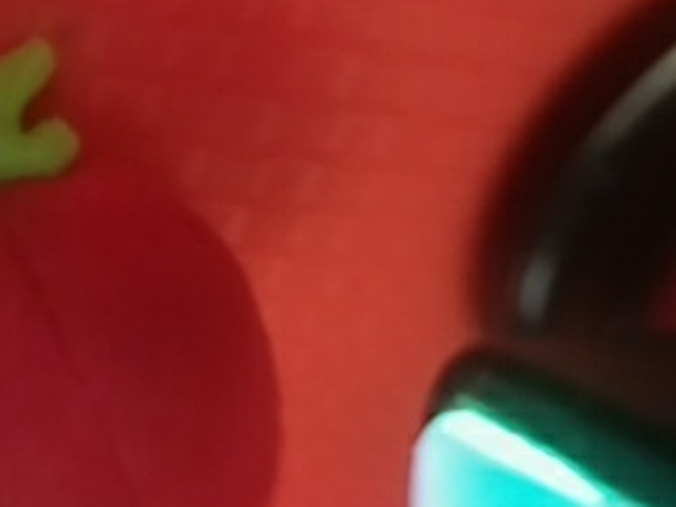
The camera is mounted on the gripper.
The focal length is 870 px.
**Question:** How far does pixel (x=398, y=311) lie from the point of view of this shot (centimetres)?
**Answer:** 13.7cm.

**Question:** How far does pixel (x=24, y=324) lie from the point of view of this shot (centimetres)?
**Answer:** 7.9cm.

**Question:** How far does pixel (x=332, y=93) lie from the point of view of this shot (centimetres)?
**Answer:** 11.4cm.

